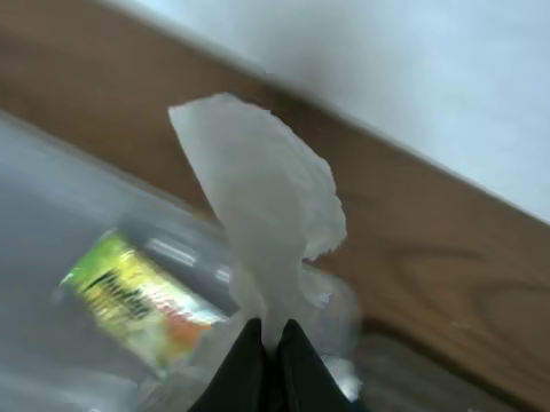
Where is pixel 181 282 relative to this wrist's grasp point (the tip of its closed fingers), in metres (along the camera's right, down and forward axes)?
(-0.064, 0.020, 0.169)

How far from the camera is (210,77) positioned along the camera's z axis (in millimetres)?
320

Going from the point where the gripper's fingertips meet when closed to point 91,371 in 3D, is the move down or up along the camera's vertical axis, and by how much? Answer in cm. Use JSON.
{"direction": "down", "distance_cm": 7.3}

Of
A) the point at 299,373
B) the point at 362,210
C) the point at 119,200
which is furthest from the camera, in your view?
the point at 362,210

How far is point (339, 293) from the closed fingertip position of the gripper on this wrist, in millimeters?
215

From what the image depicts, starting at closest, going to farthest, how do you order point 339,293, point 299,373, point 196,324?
point 299,373 < point 196,324 < point 339,293

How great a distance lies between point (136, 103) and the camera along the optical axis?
11.70 inches

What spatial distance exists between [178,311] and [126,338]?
0.039m

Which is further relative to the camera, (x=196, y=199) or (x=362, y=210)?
(x=362, y=210)

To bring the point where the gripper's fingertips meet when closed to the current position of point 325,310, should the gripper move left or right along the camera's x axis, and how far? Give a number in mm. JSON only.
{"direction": "right", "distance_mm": 42}

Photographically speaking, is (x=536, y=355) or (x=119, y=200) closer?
(x=119, y=200)

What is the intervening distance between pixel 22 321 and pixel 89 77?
18.7cm

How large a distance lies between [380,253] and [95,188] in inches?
9.15

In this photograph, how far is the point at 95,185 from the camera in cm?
26.7

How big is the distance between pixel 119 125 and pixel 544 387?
0.424 metres

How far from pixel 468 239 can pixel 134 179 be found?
0.972 ft

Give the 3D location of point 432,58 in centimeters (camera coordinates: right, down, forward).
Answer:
(12.3, -11.5, 29.2)

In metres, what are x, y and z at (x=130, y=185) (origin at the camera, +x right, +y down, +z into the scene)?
(-0.108, -0.015, 0.275)

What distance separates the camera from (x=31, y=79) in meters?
0.280

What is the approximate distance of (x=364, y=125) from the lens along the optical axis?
34.5cm

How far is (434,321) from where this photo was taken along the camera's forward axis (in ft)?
1.036

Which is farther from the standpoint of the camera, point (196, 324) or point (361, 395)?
point (361, 395)

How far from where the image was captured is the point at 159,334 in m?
0.234

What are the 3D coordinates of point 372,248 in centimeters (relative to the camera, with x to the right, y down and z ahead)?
(8.3, 3.7, 31.8)

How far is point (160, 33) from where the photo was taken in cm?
31.9

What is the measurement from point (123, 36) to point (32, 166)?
0.438 feet

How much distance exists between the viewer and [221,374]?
64mm
